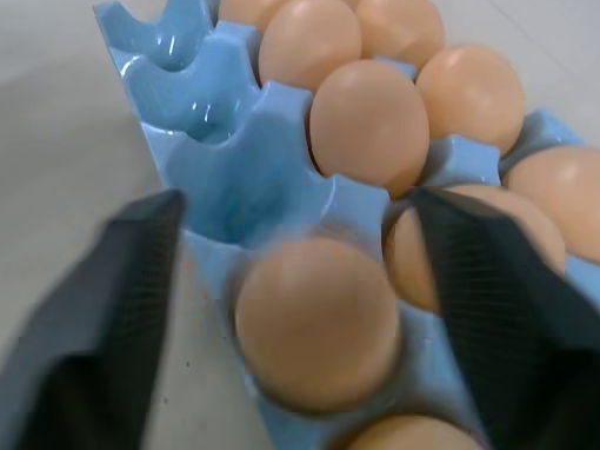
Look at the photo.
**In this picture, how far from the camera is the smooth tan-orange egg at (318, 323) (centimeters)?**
The depth is 9.9 cm.

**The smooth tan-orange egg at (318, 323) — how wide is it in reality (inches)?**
Looks like 1.4 in.

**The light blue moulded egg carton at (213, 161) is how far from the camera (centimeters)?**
About 15.5 cm from the camera.

